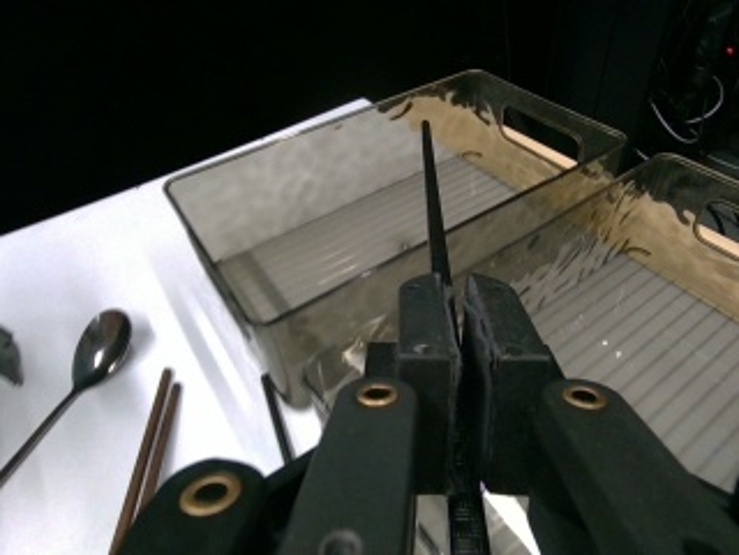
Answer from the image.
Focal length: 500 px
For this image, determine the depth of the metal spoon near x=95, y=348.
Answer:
Approx. 30.8 cm
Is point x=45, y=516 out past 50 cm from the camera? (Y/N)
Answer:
N
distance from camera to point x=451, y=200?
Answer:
Approx. 40.2 cm
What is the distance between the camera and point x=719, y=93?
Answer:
Approx. 130.7 cm
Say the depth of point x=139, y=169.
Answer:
Approx. 85.9 cm
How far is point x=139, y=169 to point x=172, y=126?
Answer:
Approx. 9.1 cm
